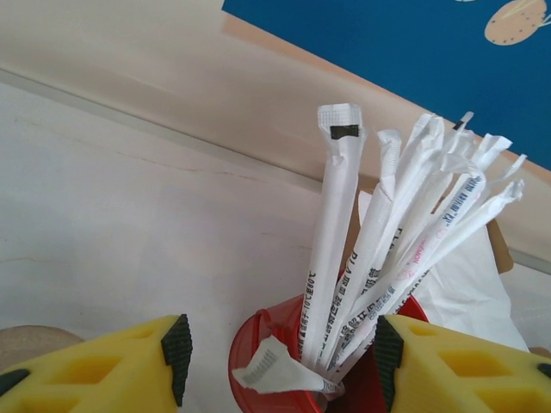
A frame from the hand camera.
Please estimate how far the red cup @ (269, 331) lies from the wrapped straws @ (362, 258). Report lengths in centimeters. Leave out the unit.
6.9
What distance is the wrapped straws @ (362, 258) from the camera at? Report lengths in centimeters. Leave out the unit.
16.6
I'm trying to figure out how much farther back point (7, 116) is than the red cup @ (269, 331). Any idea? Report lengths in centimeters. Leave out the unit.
8.1
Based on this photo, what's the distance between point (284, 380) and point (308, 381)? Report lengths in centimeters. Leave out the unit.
1.4
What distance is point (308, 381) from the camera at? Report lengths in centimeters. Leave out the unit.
14.1
